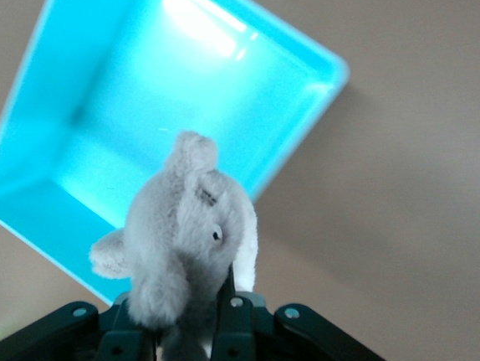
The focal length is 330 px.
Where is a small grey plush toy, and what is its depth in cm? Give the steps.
Location: (191, 224)
Opposite edges: (136, 322), (241, 187)
Span in the image = √((241 − 136)² + (322 − 187)²) = 171 px
Real span ≈ 6.4 cm
Depth = focal length × real span / span in the image = 330 × 6.4 / 171 = 12.4 cm
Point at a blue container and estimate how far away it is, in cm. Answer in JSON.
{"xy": [146, 52], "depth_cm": 36.9}
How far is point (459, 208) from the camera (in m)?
0.341
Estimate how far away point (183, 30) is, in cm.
35.5
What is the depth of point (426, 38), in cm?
30.8
